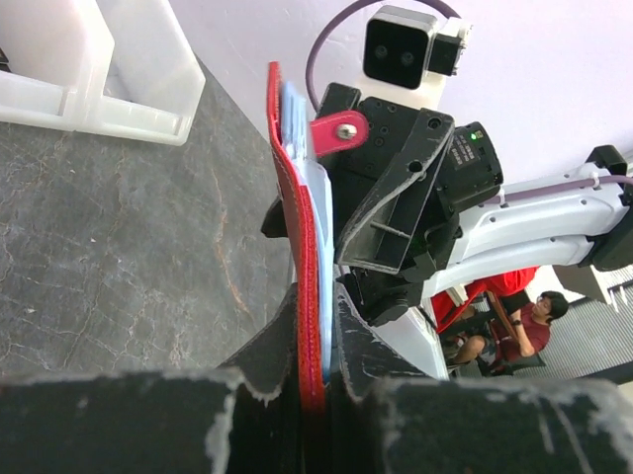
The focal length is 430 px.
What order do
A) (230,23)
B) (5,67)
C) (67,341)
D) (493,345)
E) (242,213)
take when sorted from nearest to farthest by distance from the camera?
(67,341), (5,67), (242,213), (230,23), (493,345)

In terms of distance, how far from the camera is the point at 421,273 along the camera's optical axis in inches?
15.62

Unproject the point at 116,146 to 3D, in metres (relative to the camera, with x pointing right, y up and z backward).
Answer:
(-0.174, 0.079, -0.374)

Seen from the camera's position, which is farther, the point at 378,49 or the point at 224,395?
the point at 378,49

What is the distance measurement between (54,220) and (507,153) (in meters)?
0.699

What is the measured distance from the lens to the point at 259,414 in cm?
4.3

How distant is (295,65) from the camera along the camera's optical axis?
2.136ft

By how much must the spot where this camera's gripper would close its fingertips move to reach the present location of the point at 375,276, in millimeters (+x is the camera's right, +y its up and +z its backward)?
(63, -24, -314)

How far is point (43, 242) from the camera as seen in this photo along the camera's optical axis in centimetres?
27.4

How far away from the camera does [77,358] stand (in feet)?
0.848

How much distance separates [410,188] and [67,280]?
226 mm

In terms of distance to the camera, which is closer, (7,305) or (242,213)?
(7,305)

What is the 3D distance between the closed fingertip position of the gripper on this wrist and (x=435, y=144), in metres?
0.138

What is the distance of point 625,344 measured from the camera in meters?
3.725

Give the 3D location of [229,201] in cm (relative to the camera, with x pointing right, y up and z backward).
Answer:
(-10.0, 4.1, -49.9)

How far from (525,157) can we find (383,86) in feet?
1.863

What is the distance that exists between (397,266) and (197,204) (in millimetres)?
253

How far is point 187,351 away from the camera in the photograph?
33.8cm

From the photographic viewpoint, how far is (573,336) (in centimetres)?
384.3

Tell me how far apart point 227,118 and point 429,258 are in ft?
1.173

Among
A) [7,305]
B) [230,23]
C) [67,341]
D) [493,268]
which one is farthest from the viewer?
[230,23]

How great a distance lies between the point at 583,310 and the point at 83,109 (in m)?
4.519

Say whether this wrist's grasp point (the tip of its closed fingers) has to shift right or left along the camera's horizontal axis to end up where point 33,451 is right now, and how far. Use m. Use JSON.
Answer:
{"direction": "left", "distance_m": 0.021}

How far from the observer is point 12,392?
34 millimetres

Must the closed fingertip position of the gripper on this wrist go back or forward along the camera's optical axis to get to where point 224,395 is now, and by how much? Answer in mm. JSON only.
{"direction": "back", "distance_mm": 116}

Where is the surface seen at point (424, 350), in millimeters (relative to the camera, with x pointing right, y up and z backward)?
(231, -241, -905)
